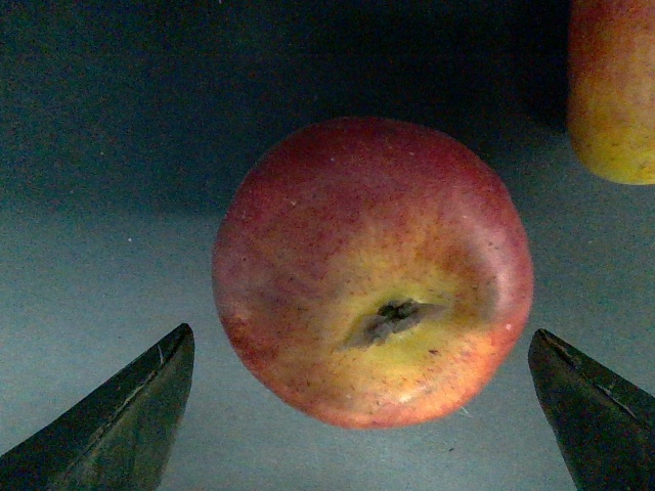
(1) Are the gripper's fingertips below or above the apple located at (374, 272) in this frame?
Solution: below
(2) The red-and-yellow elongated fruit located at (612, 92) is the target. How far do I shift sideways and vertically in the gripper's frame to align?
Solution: right 6.4 centimetres / up 5.3 centimetres
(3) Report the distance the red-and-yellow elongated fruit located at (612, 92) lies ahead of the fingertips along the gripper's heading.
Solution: approximately 3.3 centimetres
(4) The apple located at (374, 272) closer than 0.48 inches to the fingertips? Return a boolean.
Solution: false
